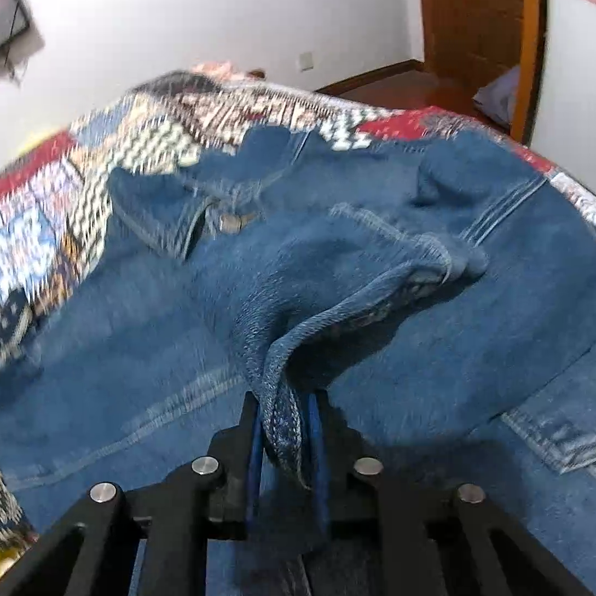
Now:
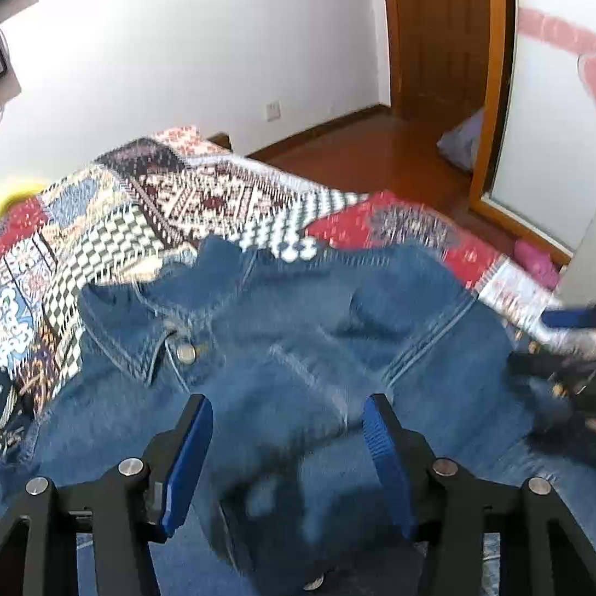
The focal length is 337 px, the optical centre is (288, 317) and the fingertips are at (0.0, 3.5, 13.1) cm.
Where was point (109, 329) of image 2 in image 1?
[140, 201]
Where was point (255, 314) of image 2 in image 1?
[310, 187]
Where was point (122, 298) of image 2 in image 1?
[156, 180]
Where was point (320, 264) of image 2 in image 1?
[376, 151]
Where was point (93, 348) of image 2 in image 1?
[120, 227]
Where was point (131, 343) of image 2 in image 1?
[165, 213]
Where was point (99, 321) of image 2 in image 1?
[129, 195]
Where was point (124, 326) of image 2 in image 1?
[158, 199]
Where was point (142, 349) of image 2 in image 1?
[177, 219]
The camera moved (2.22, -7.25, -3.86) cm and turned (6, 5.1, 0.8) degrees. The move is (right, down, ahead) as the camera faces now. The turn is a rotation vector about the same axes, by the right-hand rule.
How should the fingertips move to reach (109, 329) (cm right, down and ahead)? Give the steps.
Match in image 1: (140, 201)
Lens distortion: too large to triangulate
Depth by eye ≈ 26.6 cm
Right of the camera ≈ -15.7 cm
Down from the camera ≈ 1.1 cm
From the fingertips = (right, down, depth) − fingertips = (-15.7, 1.1, 26.6) − (0.0, 3.5, 13.1) = (-15.7, -2.4, 13.5) cm
Would the fingertips close on that exact spot? no
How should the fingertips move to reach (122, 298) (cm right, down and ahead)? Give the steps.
Match in image 1: (156, 180)
Lens distortion: too large to triangulate
Depth by eye ≈ 28.9 cm
Right of the camera ≈ -15.6 cm
Down from the camera ≈ -1.8 cm
From the fingertips = (right, down, depth) − fingertips = (-15.6, -1.8, 28.9) − (0.0, 3.5, 13.1) = (-15.6, -5.3, 15.8) cm
Would the fingertips close on that exact spot? no
